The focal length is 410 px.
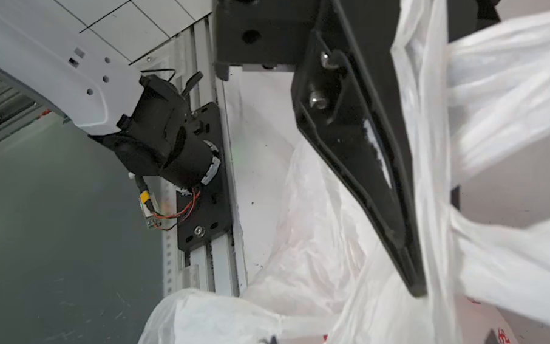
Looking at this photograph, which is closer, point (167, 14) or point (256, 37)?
point (256, 37)

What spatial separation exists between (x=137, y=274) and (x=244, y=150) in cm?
18.3

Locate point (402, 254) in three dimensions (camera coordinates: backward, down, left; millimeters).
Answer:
(-111, 22, -36)

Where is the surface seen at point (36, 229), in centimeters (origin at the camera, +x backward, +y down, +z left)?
(-69.8, 7.2, 32.5)

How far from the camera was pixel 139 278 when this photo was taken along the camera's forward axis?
1.809 ft

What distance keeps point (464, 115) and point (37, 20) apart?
0.380 metres

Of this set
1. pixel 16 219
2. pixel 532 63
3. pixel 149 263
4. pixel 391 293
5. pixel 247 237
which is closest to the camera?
pixel 532 63

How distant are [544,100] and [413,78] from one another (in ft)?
0.110

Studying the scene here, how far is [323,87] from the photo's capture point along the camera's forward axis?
142mm

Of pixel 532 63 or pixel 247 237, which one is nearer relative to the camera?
pixel 532 63

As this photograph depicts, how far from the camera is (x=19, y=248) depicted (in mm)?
696

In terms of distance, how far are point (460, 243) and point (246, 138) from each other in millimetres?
483

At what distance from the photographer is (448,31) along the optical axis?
0.107 m

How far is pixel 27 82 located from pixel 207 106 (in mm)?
254

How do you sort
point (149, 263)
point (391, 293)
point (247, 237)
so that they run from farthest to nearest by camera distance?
point (149, 263), point (247, 237), point (391, 293)

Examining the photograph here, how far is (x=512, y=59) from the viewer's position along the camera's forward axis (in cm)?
8.2

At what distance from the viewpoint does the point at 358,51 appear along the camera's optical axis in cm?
10.6

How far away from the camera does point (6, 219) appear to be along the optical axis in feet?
2.452

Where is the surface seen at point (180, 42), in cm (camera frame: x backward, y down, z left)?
(-76.9, -21.4, 15.6)

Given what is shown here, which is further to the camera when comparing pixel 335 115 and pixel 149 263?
pixel 149 263

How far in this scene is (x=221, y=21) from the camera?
13.0cm

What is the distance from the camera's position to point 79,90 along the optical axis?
41.0 cm

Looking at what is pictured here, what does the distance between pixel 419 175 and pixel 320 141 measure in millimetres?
52
